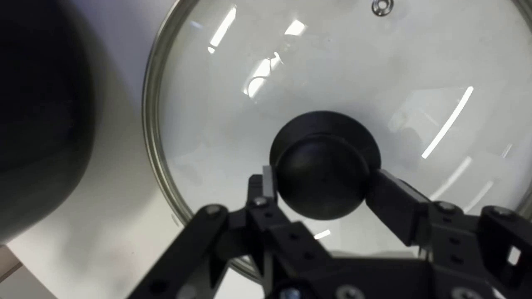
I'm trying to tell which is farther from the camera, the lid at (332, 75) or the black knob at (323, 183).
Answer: the lid
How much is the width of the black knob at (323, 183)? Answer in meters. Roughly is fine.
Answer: approximately 0.06 meters
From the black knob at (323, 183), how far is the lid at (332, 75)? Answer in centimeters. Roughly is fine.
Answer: approximately 7 centimeters
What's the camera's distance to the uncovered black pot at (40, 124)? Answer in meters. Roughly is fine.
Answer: approximately 0.17 meters
